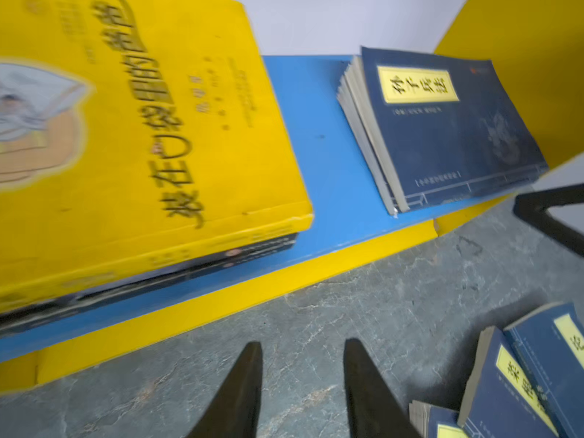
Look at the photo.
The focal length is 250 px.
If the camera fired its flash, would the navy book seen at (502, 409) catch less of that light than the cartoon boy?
yes
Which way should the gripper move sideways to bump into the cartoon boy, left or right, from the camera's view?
left
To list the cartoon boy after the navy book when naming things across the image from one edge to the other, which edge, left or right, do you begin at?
right
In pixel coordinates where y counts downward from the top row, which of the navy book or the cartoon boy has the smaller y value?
the cartoon boy
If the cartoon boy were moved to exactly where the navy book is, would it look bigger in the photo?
no
